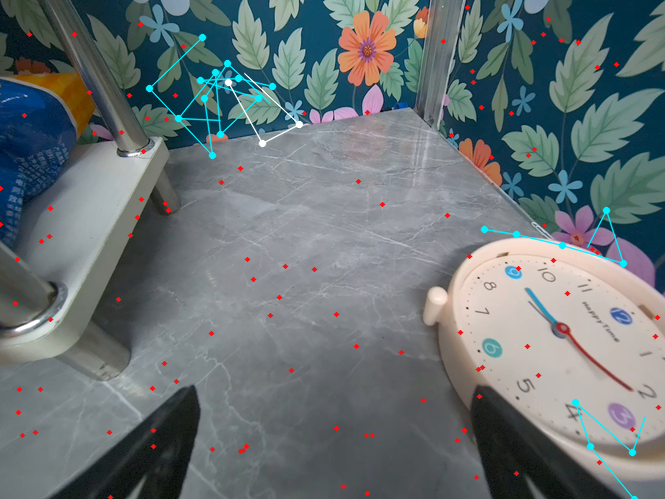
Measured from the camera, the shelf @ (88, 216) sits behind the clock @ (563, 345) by 4.0 cm.
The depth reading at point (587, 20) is 23.4 cm.
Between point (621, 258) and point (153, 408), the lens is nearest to point (153, 408).
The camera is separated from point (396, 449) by 15.4 cm.
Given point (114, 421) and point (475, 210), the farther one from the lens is point (475, 210).
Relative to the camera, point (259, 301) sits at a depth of 21.9 cm.
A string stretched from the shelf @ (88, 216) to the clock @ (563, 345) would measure 30.7 cm.
